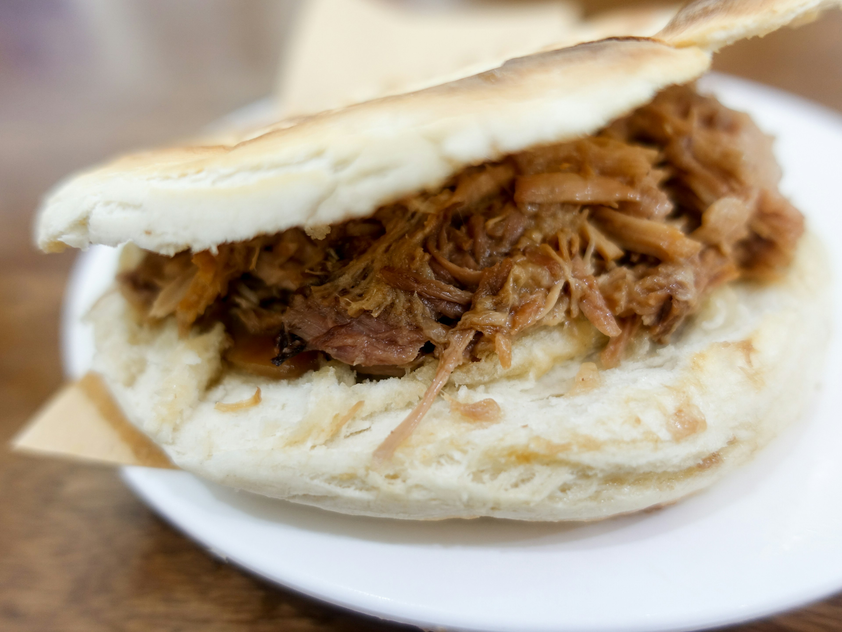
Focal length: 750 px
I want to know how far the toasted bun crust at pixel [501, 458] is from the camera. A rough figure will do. 11 cm
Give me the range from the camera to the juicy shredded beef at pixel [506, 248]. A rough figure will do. 13 cm
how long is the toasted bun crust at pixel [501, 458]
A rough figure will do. 11 cm
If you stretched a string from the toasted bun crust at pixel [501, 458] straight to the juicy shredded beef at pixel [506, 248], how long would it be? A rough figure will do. 4 cm
